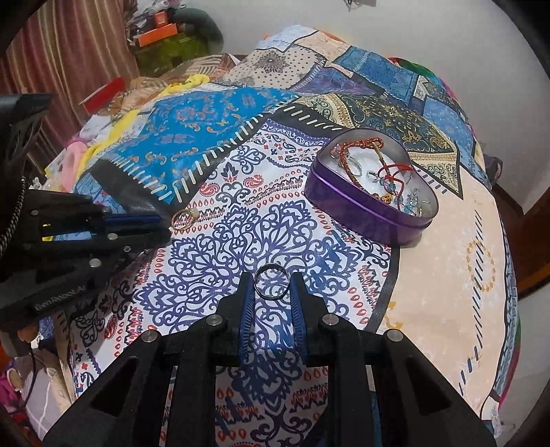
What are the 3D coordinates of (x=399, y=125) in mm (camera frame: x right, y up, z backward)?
(172, 133, -213)

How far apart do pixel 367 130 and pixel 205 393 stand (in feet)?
0.676

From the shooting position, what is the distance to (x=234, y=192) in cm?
17.6

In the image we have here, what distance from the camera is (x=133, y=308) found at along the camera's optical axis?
0.110 metres

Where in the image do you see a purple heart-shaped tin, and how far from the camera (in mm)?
(364, 210), 123 mm

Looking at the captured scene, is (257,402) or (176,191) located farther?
(176,191)

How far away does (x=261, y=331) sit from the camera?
4.13 inches

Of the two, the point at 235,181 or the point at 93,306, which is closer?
the point at 93,306

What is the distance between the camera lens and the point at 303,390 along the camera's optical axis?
82mm

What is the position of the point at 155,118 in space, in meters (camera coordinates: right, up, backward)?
(-0.180, 0.175, -0.273)

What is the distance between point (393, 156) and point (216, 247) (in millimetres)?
169

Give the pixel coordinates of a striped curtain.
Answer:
[69,52]

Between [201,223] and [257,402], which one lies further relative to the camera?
[201,223]

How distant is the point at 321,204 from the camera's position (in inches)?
5.75

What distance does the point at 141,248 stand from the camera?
123 millimetres

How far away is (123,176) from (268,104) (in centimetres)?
20.5

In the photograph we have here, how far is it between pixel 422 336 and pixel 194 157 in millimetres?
227

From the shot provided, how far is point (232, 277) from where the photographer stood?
0.412 ft

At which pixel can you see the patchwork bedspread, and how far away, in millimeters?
(447, 275), 121 millimeters

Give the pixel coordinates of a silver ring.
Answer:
(271, 284)

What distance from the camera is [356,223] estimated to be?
0.134 metres
